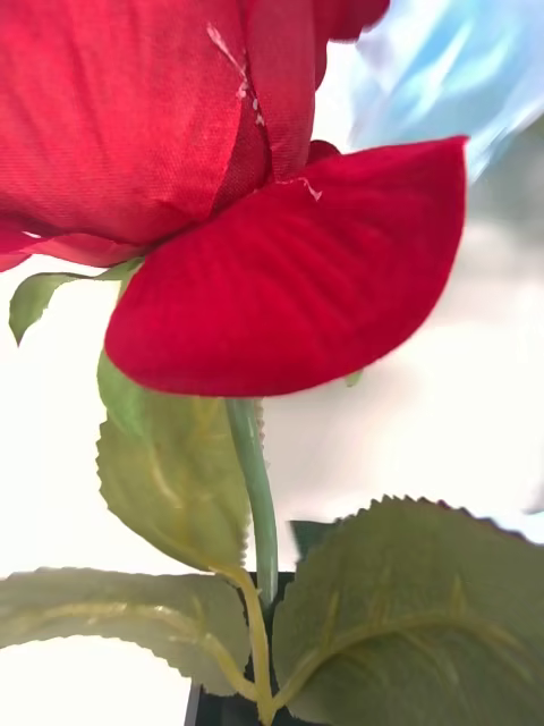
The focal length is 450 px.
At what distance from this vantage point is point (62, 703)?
5.36 inches

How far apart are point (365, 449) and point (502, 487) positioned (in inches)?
1.98

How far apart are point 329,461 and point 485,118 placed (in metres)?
0.131

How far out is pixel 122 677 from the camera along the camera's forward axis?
137mm

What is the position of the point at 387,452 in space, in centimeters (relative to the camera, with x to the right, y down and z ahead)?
(3.9, 3.0, 14.8)

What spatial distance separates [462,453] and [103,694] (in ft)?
0.455

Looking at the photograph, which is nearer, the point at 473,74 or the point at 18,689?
the point at 18,689

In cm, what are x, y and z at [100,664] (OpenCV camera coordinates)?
(-5.2, 9.3, 13.6)

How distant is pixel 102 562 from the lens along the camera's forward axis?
0.451 ft

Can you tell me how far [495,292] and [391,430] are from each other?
6.0cm

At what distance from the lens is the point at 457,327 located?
151 millimetres

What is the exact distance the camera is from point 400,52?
15.4cm

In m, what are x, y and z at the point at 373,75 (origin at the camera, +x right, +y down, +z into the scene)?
(0.036, -0.100, 0.153)

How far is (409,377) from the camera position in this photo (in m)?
0.149

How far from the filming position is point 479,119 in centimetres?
15.4

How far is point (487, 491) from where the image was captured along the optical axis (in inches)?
5.93

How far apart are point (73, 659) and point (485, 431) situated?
15.2 cm

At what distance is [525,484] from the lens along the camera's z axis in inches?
5.98

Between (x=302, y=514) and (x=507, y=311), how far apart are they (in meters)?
0.099
